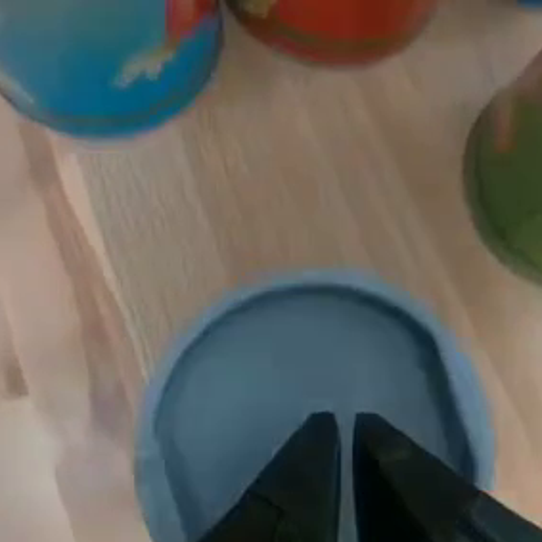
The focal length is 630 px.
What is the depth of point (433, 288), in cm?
17.4
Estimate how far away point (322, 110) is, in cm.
17.7
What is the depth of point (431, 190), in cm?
17.8
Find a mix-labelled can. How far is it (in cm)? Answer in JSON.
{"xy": [338, 31], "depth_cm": 16.3}
